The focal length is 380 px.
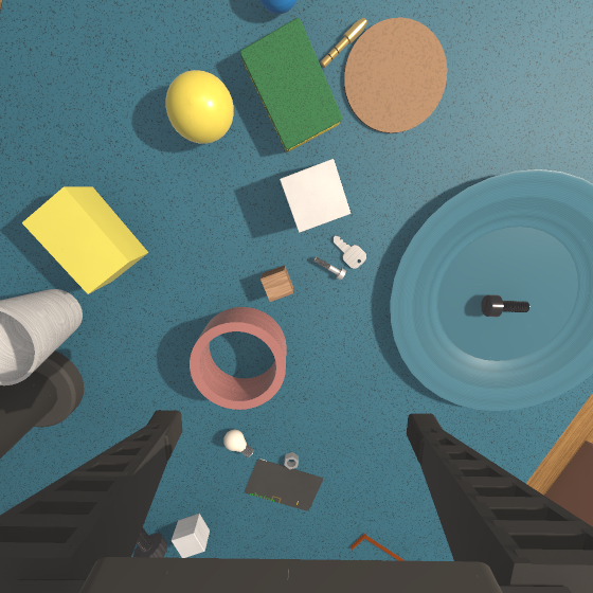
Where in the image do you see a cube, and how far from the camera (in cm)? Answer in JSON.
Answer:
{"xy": [276, 283], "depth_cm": 37.8}

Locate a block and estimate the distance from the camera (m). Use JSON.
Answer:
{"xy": [85, 236], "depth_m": 0.339}

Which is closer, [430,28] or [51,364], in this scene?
[430,28]

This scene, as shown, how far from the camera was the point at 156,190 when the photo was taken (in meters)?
0.377

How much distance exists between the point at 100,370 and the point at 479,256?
42.8 centimetres

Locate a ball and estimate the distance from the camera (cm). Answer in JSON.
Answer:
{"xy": [199, 106], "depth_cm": 30.5}

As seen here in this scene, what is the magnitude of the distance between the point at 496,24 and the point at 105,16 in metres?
0.345

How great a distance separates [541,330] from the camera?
41.8 centimetres

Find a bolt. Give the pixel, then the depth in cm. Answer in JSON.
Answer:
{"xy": [330, 268], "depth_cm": 39.2}

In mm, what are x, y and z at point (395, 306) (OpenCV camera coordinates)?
(102, 10, 394)

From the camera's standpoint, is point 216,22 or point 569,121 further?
point 569,121

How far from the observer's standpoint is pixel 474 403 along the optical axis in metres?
0.427

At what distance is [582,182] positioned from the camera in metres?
0.362

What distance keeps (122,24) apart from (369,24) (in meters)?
0.218

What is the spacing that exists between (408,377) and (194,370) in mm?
236

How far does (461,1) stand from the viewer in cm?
33.6

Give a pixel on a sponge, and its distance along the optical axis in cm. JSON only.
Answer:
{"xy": [291, 85], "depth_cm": 32.8}

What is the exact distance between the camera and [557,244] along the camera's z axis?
0.392 m

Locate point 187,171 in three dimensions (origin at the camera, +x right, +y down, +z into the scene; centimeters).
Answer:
(-10.5, -12.2, 37.2)

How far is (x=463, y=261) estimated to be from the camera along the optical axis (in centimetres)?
39.6

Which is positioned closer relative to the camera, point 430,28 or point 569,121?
point 430,28

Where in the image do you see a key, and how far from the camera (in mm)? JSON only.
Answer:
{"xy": [351, 253], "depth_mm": 393}

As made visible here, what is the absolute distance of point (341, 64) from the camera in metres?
0.348
